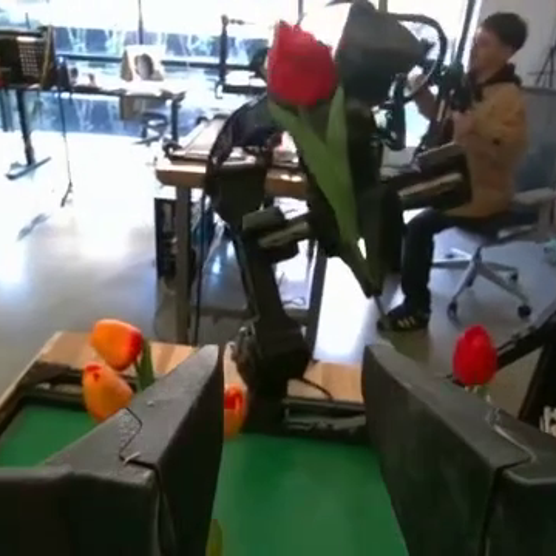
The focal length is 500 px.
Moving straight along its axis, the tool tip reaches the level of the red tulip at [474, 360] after 237 millimeters.
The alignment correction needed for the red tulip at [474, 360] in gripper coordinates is 160 millimeters to the right and 127 millimeters down.
